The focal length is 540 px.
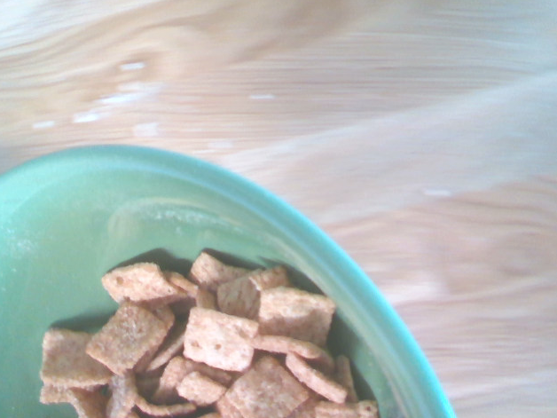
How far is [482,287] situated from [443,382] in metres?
0.053

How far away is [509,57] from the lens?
28.9 centimetres

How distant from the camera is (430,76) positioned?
294 millimetres

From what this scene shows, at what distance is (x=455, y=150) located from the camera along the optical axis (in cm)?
29.0

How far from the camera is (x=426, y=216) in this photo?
287 mm

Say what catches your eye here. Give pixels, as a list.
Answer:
- green bowl [76,217]

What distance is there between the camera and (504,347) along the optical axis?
0.275m

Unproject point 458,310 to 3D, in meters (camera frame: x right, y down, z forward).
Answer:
(0.093, 0.052, 0.280)

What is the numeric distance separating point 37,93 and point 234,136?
12.2 centimetres

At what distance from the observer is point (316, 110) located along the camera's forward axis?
30.1 centimetres

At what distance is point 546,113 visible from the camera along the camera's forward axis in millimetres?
285

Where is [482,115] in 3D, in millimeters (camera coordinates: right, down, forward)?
(110, -50, 289)

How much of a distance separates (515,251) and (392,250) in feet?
0.204

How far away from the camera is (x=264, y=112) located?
12.01 inches

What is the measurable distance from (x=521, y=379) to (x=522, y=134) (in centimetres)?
12.6
